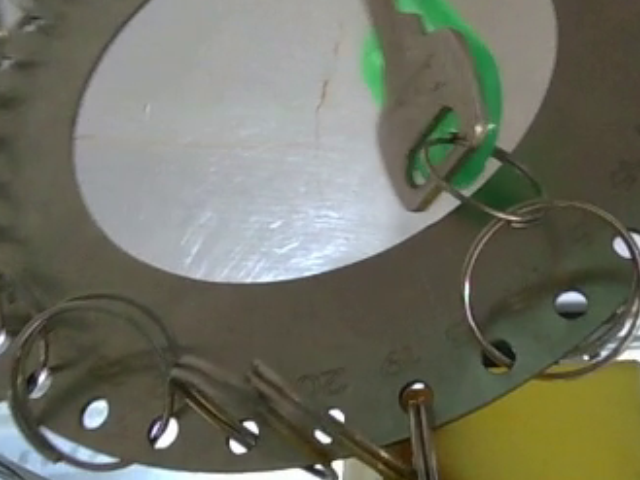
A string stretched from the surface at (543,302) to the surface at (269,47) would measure 17.5 cm.
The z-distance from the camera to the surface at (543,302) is 9.6 cm.
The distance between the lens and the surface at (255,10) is 23.8 cm.
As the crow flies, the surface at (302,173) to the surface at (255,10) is 7.6 cm.
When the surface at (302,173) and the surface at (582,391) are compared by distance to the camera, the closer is the surface at (582,391).
